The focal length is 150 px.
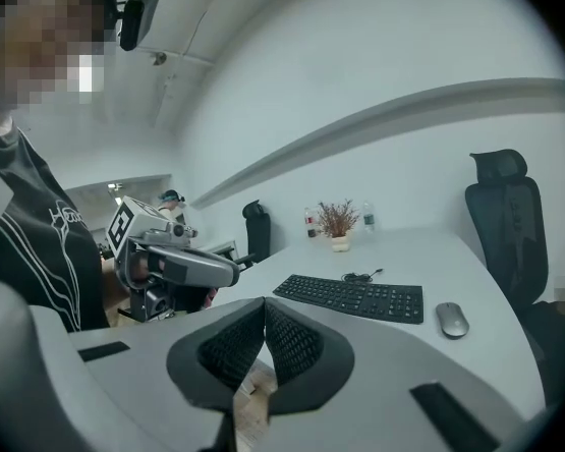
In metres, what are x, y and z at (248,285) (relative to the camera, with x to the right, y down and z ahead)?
(-0.142, 0.258, 0.625)

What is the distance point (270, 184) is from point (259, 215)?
310 mm

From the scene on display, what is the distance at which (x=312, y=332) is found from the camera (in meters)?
0.072

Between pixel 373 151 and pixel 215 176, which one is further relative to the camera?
pixel 215 176

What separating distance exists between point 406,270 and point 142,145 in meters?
3.560

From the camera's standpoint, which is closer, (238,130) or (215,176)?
(238,130)

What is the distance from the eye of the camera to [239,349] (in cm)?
7.7

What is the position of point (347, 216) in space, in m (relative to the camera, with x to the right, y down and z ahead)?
(0.319, -0.047, 0.729)

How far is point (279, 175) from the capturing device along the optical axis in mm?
1338

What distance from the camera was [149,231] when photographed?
144 millimetres

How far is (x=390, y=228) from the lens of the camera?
0.901 meters

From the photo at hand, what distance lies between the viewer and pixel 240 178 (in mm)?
1666

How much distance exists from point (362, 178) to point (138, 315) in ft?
3.784

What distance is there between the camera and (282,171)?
130.7cm

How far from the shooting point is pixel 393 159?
0.796 metres

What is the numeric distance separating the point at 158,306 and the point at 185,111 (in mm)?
3090

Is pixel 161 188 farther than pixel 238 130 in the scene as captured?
Yes

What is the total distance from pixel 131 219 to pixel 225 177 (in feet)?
5.384

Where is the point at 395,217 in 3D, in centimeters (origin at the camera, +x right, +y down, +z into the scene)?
(71.5, -5.4, 86.9)

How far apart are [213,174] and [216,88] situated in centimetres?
109.6

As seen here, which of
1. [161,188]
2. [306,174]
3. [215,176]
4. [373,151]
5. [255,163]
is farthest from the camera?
[161,188]

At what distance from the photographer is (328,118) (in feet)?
2.712

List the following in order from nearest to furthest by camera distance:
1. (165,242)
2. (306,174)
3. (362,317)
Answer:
(165,242)
(362,317)
(306,174)
